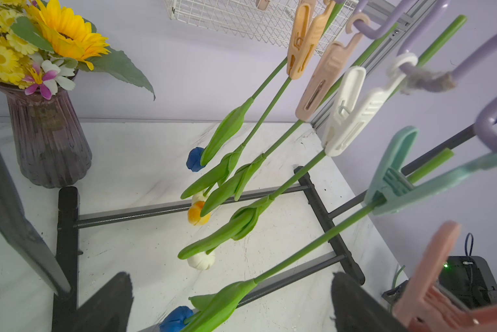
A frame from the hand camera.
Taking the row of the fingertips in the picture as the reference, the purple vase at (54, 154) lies above it.
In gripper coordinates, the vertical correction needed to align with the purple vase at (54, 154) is 6 centimetres down.
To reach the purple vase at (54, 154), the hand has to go left.
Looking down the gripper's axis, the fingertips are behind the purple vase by 24 centimetres.
